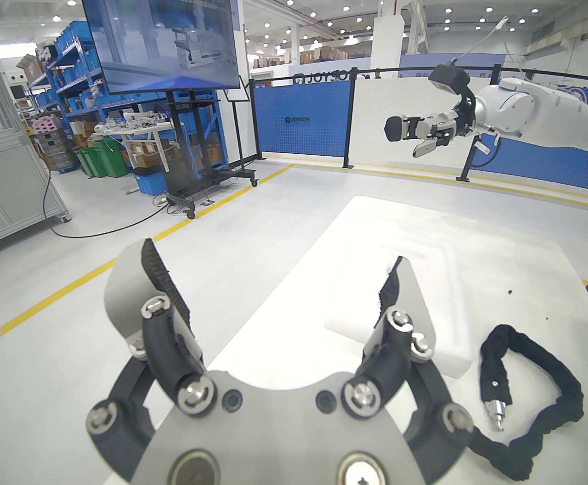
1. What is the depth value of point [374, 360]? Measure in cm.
7 centimetres
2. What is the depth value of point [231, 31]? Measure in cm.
207 centimetres
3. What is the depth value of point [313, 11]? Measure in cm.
399 centimetres
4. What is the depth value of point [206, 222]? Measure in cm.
197 centimetres
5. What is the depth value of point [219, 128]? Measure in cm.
291 centimetres
